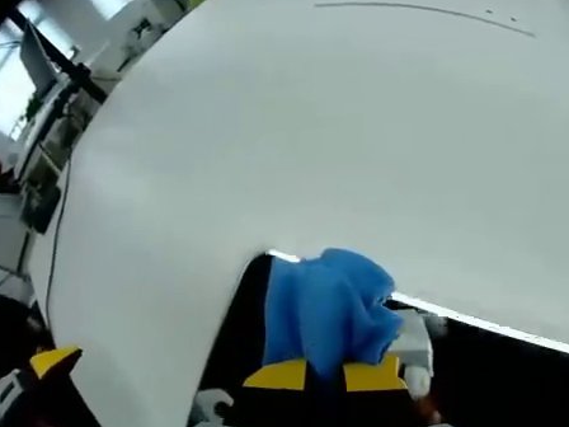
Question: What's the depth of the spot at pixel (205, 343) in this frame?
Answer: 0.157 m.

Question: Are the camera and the cleaning cloth at (328, 313) separated by more than 0.2 m? Return a boolean.
Answer: False

Question: What distance is the spot at pixel (441, 153) from the camera at?
Answer: 0.152 m.

